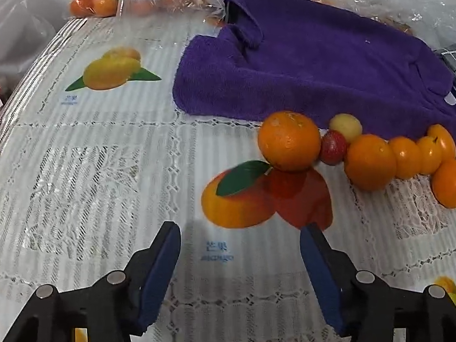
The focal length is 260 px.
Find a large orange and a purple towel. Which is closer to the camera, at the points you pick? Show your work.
Large orange: at (289, 140), depth ≈ 15.3 cm
Purple towel: at (285, 53), depth ≈ 24.9 cm
Compare the depths: 15.3 < 24.9
Closer: large orange
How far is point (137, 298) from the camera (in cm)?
6.6
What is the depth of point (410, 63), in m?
0.299
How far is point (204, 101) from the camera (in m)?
0.177
